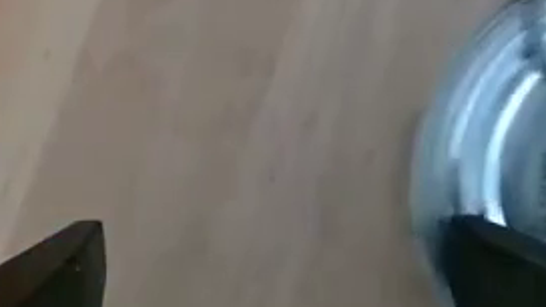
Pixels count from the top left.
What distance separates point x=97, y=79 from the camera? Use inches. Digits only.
6.2

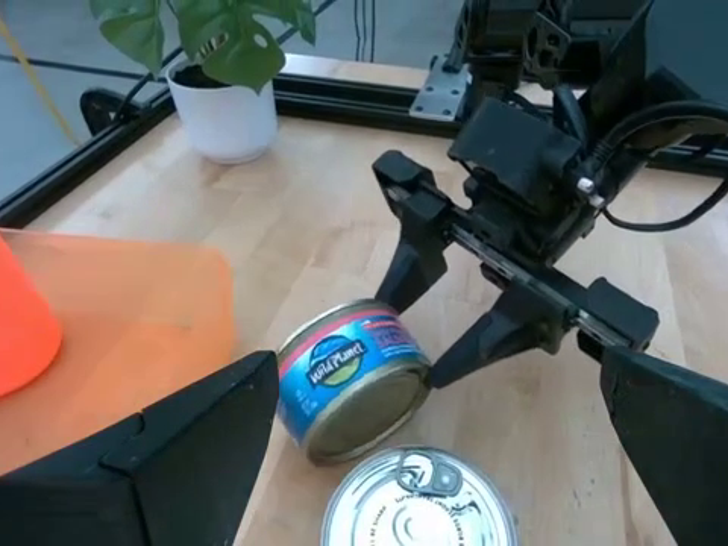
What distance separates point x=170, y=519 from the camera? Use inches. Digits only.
2.6

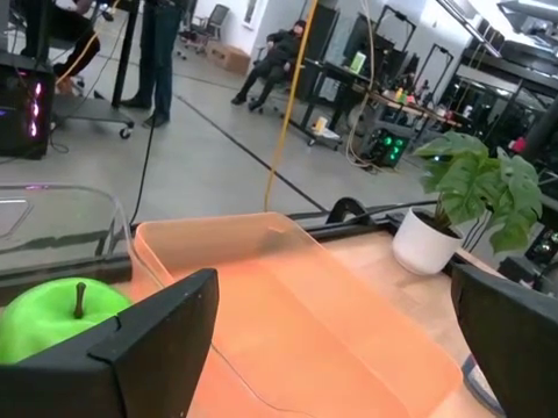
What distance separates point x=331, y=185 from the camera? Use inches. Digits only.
135.9

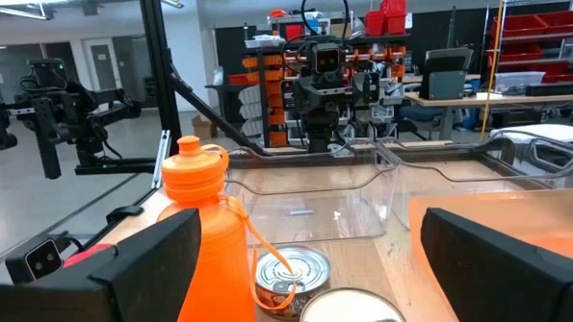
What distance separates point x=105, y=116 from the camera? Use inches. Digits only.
31.1

